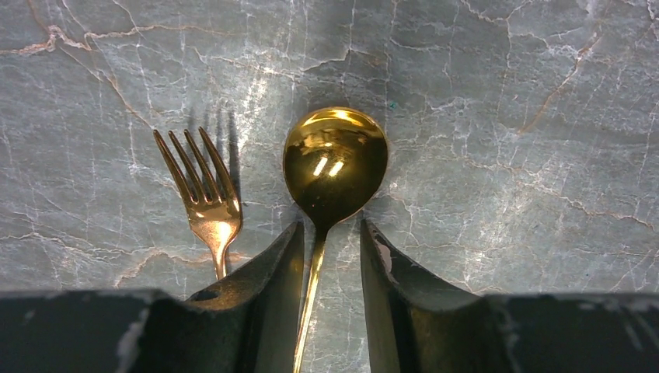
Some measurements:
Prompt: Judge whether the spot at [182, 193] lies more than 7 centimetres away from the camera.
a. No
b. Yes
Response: b

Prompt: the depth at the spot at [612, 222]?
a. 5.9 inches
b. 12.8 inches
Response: a

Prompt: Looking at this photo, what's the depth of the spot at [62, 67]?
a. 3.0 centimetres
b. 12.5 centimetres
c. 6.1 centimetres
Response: b

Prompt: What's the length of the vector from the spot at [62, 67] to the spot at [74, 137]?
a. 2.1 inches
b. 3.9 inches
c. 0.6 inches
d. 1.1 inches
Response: d

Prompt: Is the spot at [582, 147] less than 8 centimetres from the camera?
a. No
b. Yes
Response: a

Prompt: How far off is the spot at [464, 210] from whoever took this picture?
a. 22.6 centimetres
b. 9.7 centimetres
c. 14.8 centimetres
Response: c

